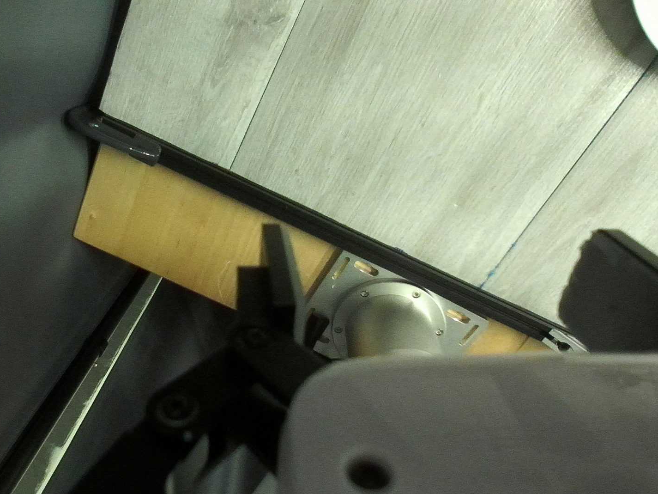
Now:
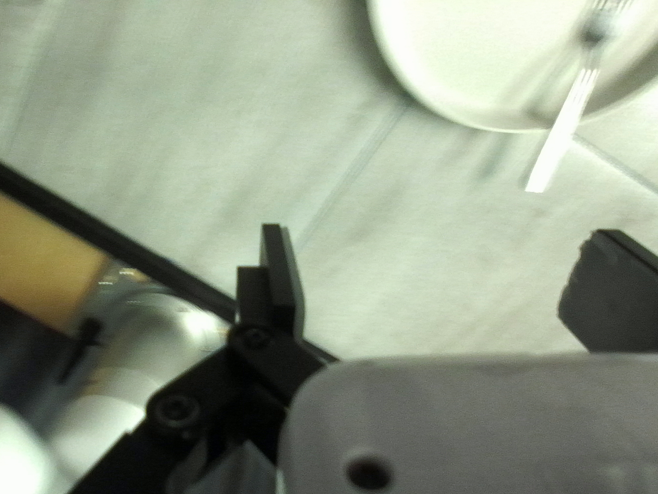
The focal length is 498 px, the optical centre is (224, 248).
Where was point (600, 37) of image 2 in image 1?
out of view
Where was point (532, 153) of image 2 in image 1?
out of view
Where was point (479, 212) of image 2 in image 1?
out of view
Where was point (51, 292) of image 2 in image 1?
hidden
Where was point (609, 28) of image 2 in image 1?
out of view
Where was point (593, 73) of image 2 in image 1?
out of view
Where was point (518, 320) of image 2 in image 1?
out of view
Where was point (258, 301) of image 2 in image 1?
on the gripper
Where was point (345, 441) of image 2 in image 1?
on the gripper
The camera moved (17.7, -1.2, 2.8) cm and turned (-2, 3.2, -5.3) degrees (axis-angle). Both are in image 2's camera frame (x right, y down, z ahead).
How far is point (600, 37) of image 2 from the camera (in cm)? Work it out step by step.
Same point in image 1: out of view, so can't triangulate
Estimated depth ≈ 31.3 cm
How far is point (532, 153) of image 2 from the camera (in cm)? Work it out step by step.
Same point in image 1: out of view, so can't triangulate
Estimated depth ≈ 35.0 cm
